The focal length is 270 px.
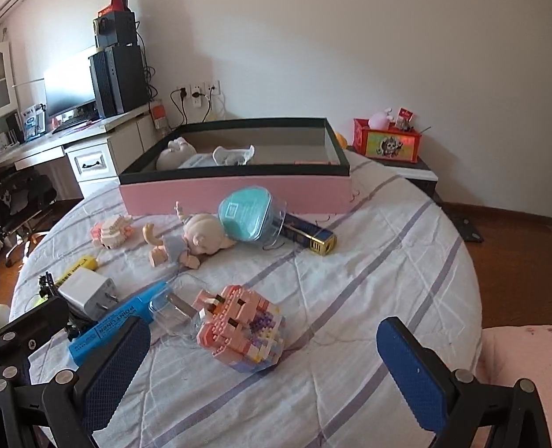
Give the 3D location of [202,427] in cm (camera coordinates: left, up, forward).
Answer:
(4.1, -11.7, 11.9)

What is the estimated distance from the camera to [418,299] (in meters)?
0.19

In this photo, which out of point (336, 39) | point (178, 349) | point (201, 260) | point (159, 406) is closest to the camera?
point (159, 406)

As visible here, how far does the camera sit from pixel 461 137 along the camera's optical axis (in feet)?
4.39

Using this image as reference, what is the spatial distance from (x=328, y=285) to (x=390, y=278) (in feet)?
0.18

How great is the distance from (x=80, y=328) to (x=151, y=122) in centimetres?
142.4

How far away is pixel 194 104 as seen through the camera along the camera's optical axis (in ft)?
4.55

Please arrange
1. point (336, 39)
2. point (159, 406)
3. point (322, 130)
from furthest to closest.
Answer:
1. point (336, 39)
2. point (322, 130)
3. point (159, 406)

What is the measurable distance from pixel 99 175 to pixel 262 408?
1309mm

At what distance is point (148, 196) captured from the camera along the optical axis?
31.0 centimetres

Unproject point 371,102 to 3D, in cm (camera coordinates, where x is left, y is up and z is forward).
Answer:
(-52.9, 67.2, 132.6)

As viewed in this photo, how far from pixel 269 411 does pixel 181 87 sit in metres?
1.60

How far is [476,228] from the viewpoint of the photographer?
145.2 cm

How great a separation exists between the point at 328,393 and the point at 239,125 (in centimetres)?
45.9

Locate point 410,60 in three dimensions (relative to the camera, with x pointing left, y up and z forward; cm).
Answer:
(-74.2, 90.5, 115.1)

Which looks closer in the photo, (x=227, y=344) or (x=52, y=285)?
(x=227, y=344)

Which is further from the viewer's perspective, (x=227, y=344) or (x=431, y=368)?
(x=227, y=344)

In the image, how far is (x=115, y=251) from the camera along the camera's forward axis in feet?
0.86

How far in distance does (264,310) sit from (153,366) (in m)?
0.09

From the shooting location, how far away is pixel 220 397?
0.14m

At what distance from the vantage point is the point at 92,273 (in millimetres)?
204

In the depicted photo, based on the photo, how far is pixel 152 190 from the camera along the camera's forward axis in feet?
1.00
